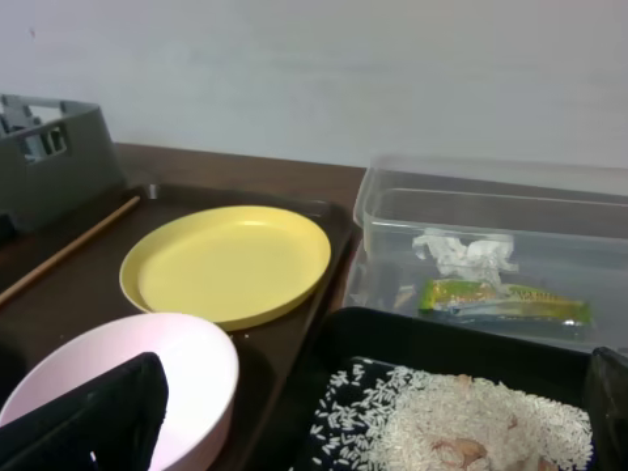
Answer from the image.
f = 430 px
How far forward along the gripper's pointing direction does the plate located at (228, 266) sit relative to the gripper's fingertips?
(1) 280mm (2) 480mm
(1)
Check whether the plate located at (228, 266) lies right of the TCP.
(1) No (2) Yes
(1)
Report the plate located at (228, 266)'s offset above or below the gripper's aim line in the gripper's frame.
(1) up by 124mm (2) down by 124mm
(2)
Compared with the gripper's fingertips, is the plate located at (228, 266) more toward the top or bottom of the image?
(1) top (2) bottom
(1)
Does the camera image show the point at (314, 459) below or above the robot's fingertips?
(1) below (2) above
(1)
